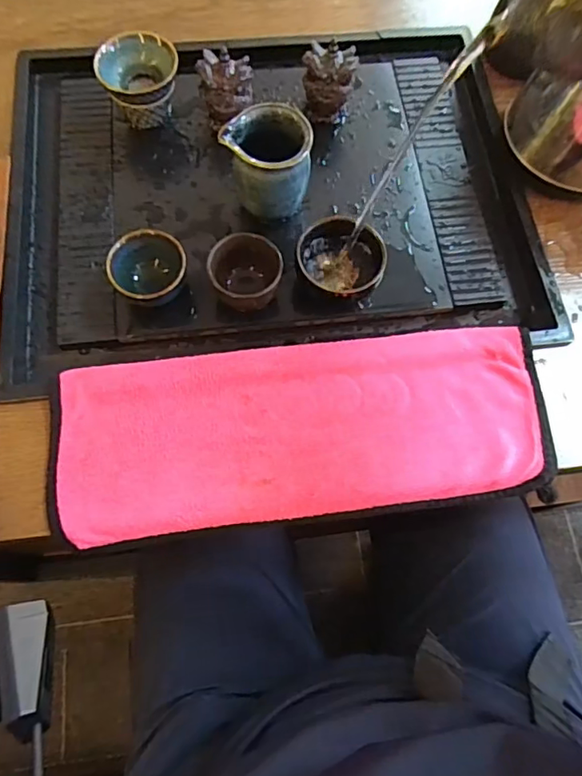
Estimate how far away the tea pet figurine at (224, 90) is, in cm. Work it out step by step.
Edge pixels: (204, 48), (219, 129)
Actual span: about 7.7 cm
Span in pixels = sqrt((219 - 204)^2 + (129 - 48)^2) = 82 px
Focal length: about 530 px
Depth = focal length * actual span / span in pixels = 530 * 7.7 / 82 = 49.8 cm
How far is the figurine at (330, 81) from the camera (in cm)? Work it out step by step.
Edge pixels: (332, 40), (332, 123)
Actual span: about 8.1 cm
Span in pixels = 123 - 40 = 83 px
Depth = focal length * actual span / span in pixels = 530 * 8.1 / 83 = 51.7 cm
